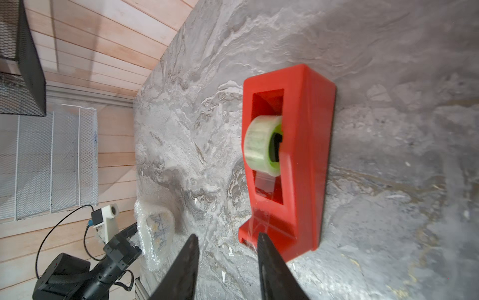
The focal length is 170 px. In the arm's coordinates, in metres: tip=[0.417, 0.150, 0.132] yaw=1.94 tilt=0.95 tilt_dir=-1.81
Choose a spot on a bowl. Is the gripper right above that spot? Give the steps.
Bowl: at (157, 229)
Going straight down, the gripper lands at: (292, 215)
Error right in the image ~ -0.266 m
Error up in the image ~ -0.090 m
Image right, in the arm's axes = (cos(yaw), sin(yaw)) = (cos(1.94), sin(1.94)) = (-0.361, 0.933)
Image up, in the arm's axes = (-sin(yaw), cos(yaw)) = (-0.933, -0.361)
Move = error right * image right + error up * image up = -0.266 * (-0.361, 0.933) + (-0.090) * (-0.933, -0.361) = (0.180, -0.216) m
Goal = tip + move = (0.417, 0.150) + (0.180, -0.216) = (0.597, -0.066) m
Distance to move = sqrt(0.180**2 + (-0.216)**2) = 0.281 m
Lined up (within 0.02 m)? 0.281 >= 0.02, so no
